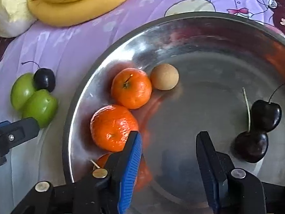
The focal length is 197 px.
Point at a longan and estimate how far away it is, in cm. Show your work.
Position in the image: (165, 76)
Endpoints: (151, 81), (178, 72)
Apparent size = sqrt((178 - 151)**2 + (81 - 72)**2) = 28 px
Physical size ~ 2.7 cm
Depth = focal length * physical size / apparent size = 197 * 2.7 / 28 = 19.0 cm
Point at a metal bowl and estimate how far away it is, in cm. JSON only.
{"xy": [211, 64], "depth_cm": 19.3}
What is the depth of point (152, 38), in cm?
18.9
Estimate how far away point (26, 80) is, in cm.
19.6
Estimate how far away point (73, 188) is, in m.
0.071
